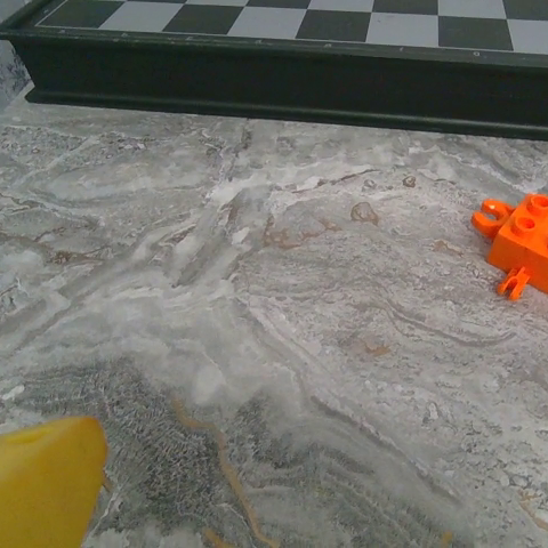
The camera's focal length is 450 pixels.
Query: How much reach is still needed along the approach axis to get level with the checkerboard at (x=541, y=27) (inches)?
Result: Around 8.8 inches to go.
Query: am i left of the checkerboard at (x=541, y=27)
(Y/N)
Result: Y.
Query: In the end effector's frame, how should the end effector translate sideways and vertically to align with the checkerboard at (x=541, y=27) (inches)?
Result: Move 4.8 inches right and 3.5 inches up.
